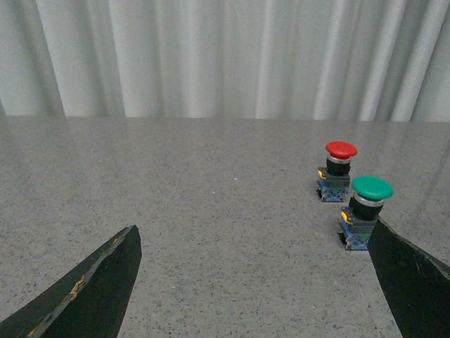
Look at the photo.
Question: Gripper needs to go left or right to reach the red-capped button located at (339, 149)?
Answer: right

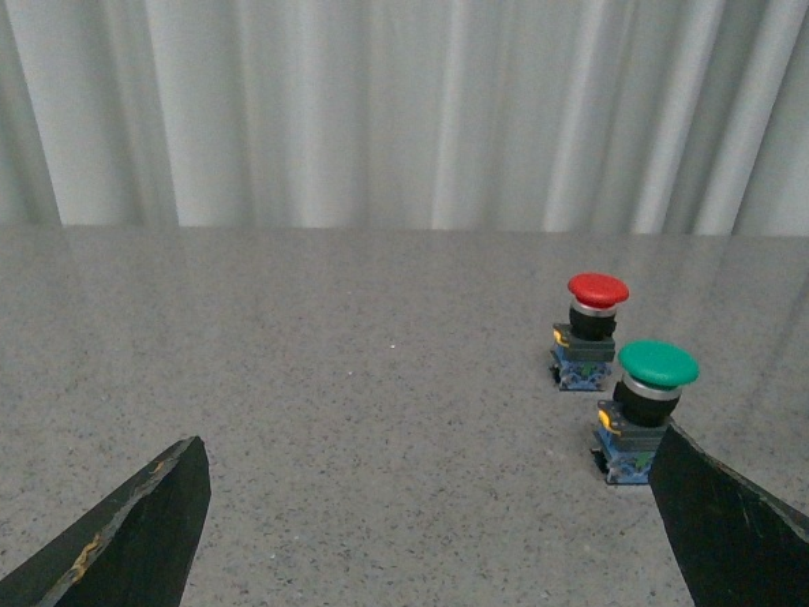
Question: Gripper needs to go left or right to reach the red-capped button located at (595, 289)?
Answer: right

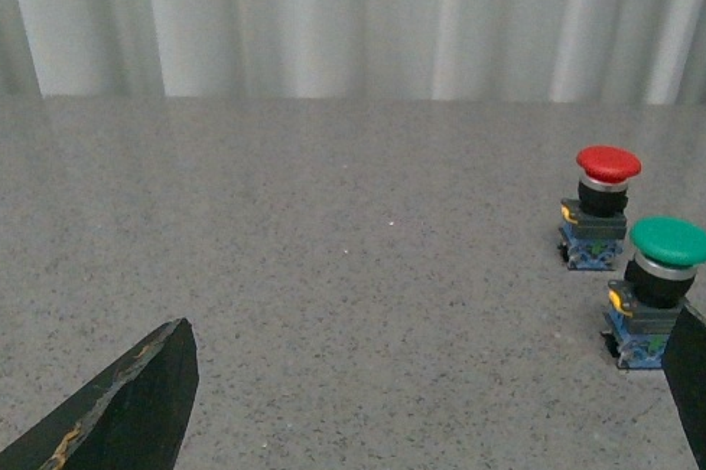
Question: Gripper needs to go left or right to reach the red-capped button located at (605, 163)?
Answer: right

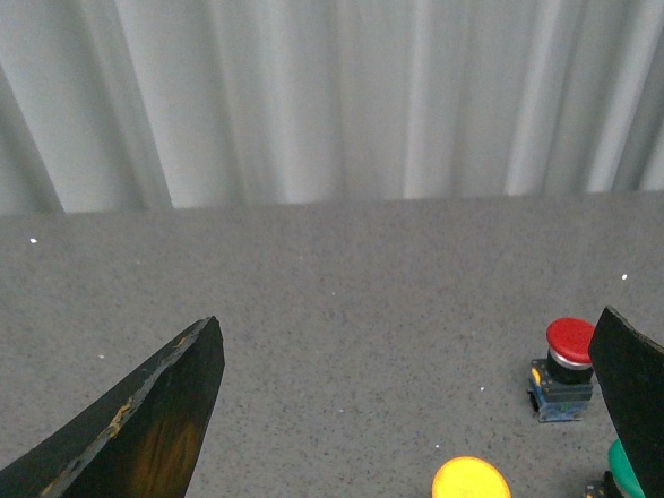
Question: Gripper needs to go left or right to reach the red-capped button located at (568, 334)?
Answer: right

